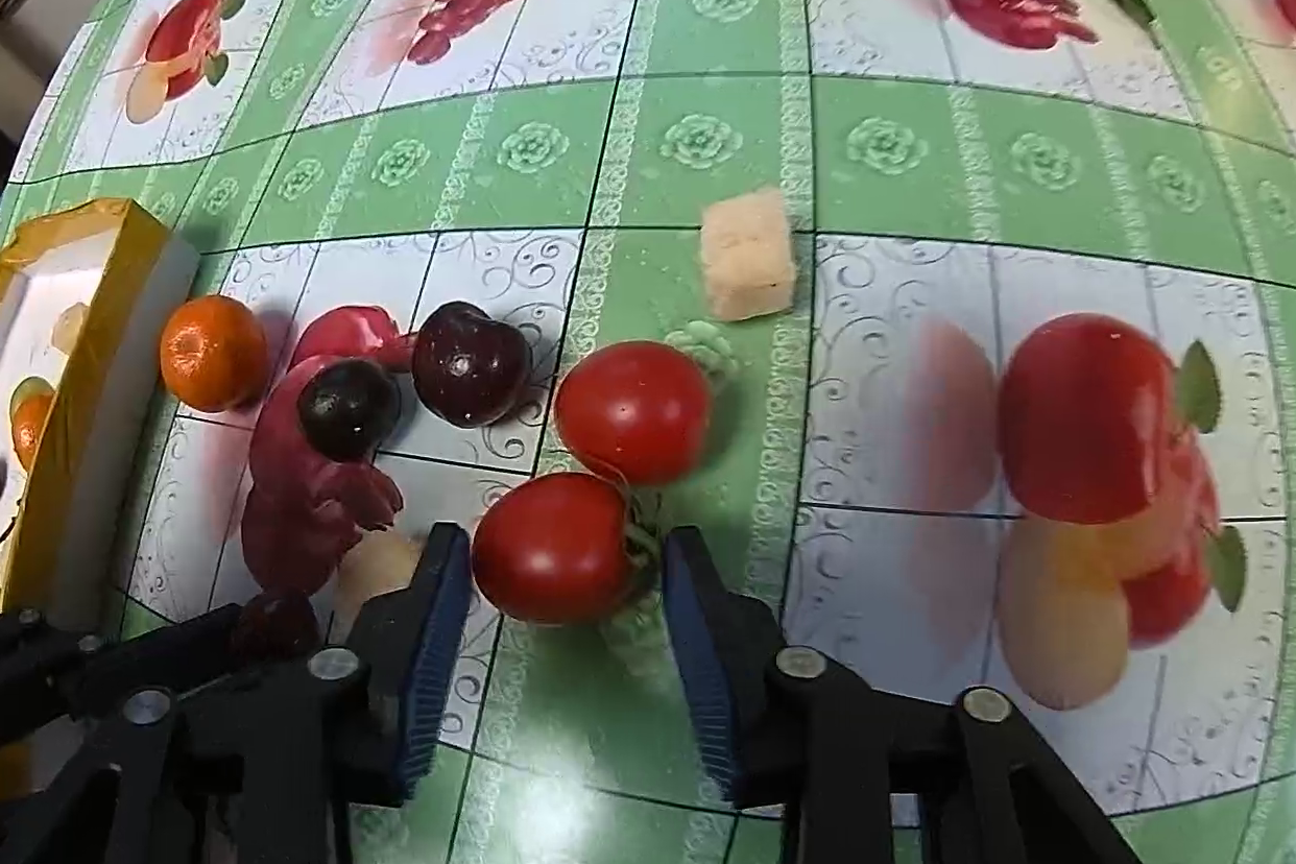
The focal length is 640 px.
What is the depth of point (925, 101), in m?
0.153
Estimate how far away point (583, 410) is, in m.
0.126
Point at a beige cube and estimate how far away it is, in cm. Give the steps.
Position in the image: (745, 254)
Edge pixels: (737, 195), (757, 317)
Size in pixels = √((757 - 737)² + (317 - 195)²) = 124 px
Actual size ≈ 2.7 cm
Depth = focal length · actual size / size in pixels = 640 · 2.7 / 124 = 13.9 cm
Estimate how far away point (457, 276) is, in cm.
17.9
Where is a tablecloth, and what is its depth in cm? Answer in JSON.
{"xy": [858, 148], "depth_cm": 15.4}
